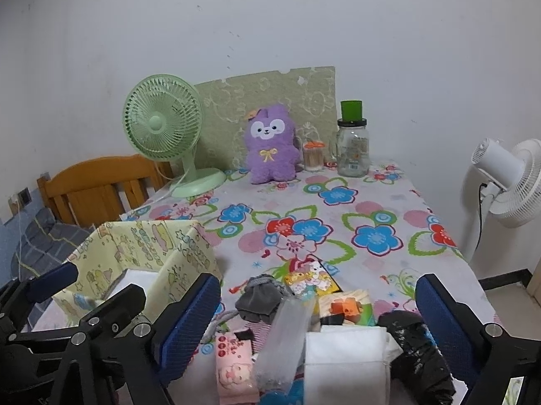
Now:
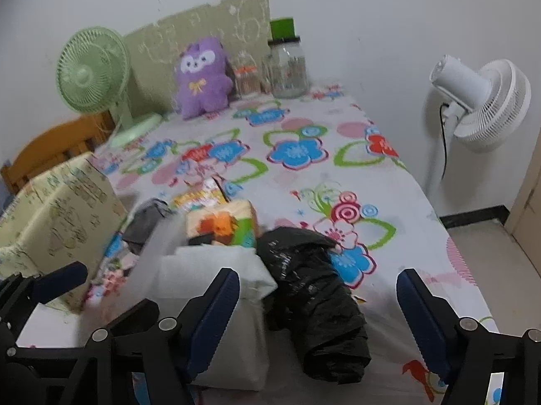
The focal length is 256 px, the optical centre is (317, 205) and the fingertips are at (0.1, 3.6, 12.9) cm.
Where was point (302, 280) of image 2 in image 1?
[413, 347]
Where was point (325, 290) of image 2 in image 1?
[428, 352]
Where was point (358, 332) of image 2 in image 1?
[449, 376]
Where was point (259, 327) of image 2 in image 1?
[388, 379]
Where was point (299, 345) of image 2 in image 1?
[416, 387]
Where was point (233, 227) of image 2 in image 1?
[359, 310]
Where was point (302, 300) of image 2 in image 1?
[413, 359]
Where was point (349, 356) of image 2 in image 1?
[447, 390]
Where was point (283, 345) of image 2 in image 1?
[396, 389]
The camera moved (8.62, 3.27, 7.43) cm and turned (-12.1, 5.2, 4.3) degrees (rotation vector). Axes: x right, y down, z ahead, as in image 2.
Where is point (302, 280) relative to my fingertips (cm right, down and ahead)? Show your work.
Match in image 1: (413, 347)
Lens distortion: too large to triangulate
Depth by eye ≈ 14.7 cm
Right of the camera = (x - centre x) * depth / focal length = (302 - 317) * 14.7 / 256 = -0.9 cm
Down from the camera = (y - centre y) * depth / focal length = (280 - 205) * 14.7 / 256 = 4.3 cm
From the fingertips = (right, down, depth) - fingertips = (-0.9, 4.3, 14.7) - (0.1, 3.6, 12.9) = (-1.0, 0.7, 1.8) cm
Is that point where the fingertips would close? no
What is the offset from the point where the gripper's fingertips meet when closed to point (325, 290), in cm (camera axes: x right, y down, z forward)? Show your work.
Match in image 1: (428, 352)
Lens distortion: too large to triangulate
Depth by eye ≈ 14.6 cm
Right of the camera ≈ 0.5 cm
Down from the camera ≈ 5.0 cm
From the fingertips = (right, down, depth) - fingertips = (0.5, 5.0, 14.6) - (0.1, 3.6, 12.9) = (0.4, 1.4, 1.7) cm
Is that point where the fingertips would close? maybe
